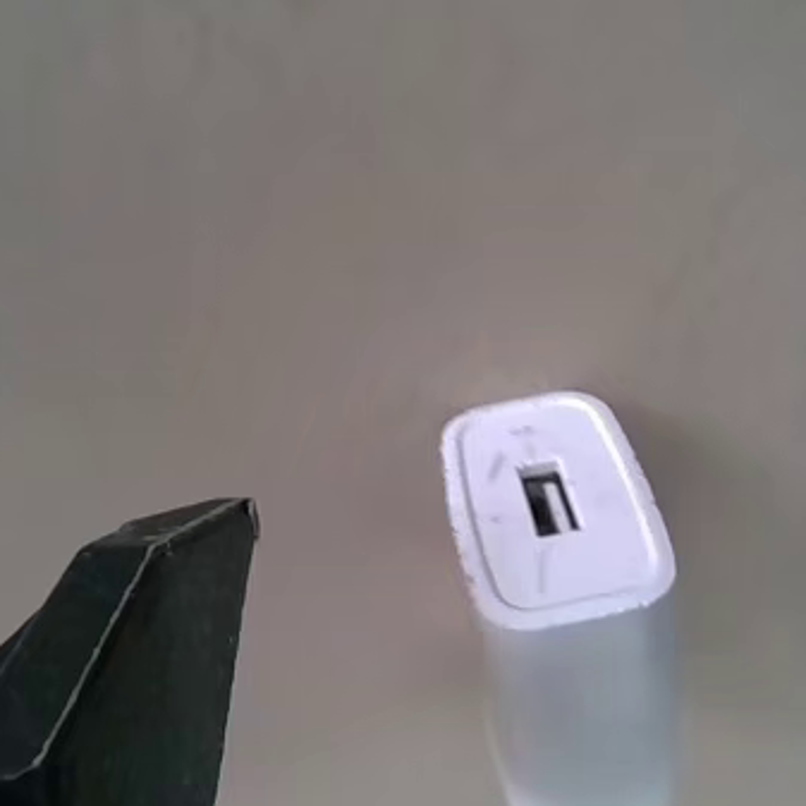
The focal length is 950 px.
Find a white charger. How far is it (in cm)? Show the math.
Pixel: (565, 553)
Endpoints: (484, 633), (665, 598)
Apparent size = sqrt((665 - 484)^2 + (633 - 598)^2) = 184 px
Actual size: about 1.9 cm
Depth = focal length * actual size / apparent size = 950 * 1.9 / 184 = 9.8 cm
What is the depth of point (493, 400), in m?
0.125
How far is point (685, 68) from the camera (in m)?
0.102
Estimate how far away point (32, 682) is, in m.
0.064
